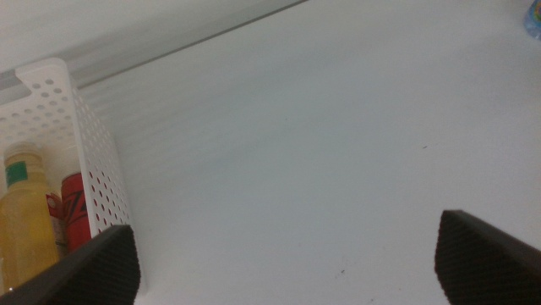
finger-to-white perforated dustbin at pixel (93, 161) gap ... 35cm.
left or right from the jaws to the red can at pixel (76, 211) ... Left.
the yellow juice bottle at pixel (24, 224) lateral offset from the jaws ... Left 27cm.
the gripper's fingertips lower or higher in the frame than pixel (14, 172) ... Lower.
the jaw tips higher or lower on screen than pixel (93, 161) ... Lower.
